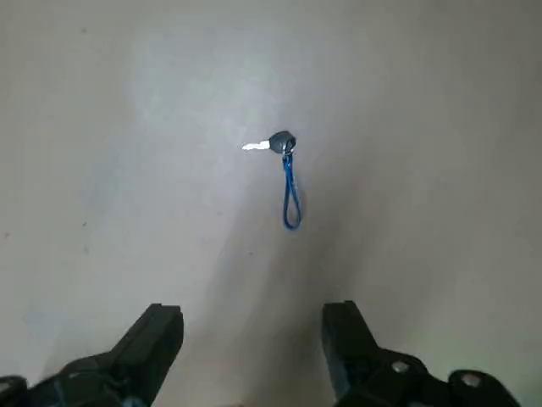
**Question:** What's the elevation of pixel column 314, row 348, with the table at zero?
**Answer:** 0 centimeters

